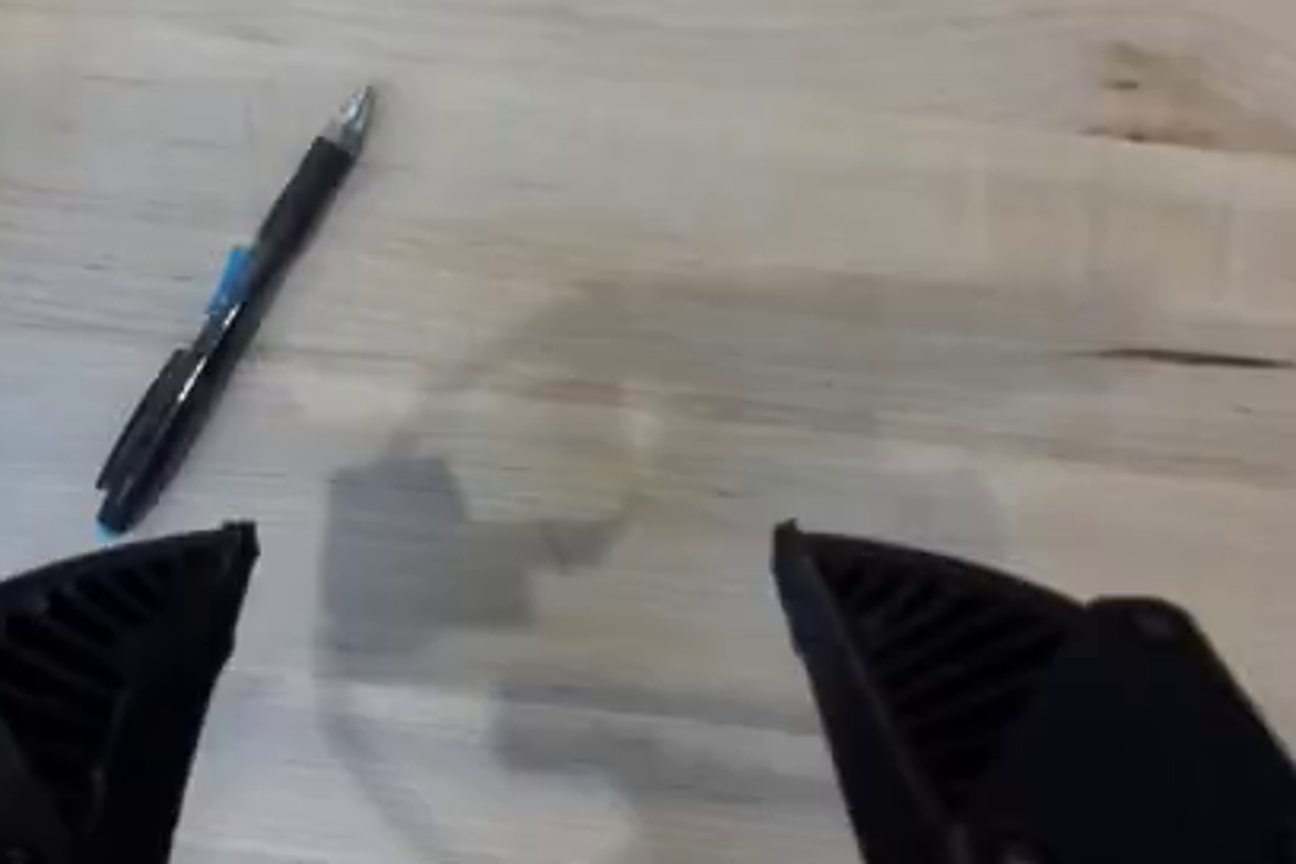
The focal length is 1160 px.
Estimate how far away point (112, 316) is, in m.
0.337
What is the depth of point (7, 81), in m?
0.333
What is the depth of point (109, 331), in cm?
33.7
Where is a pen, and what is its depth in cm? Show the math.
Position in the image: (230, 312)
Edges: (103, 530), (353, 95)
Apparent size = sqrt((353 - 103)^2 + (530 - 95)^2) = 502 px
Actual size ≈ 14.3 cm
Depth = focal length * actual size / apparent size = 1160 * 14.3 / 502 = 33.0 cm
